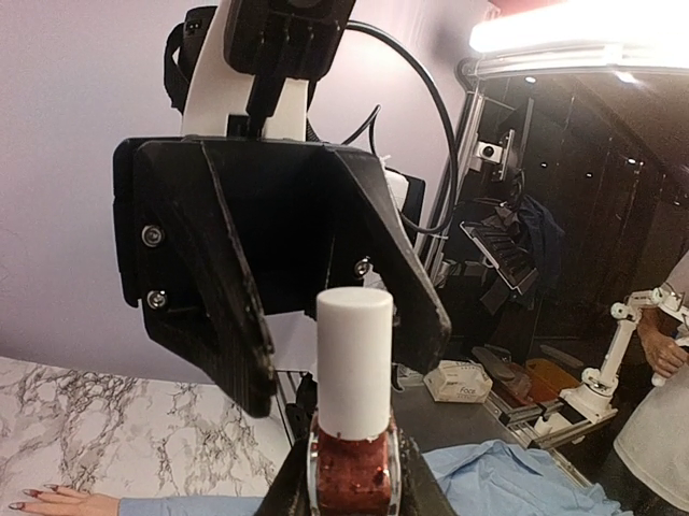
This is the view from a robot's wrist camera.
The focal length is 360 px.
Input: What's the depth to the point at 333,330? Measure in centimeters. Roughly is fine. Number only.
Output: 7
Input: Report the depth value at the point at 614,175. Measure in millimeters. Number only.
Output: 3018
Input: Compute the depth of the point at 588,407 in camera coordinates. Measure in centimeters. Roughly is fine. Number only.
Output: 79
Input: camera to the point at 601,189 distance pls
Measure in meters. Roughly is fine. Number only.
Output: 3.04
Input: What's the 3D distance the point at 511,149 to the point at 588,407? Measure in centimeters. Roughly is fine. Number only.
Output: 71
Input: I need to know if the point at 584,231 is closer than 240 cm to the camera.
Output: no
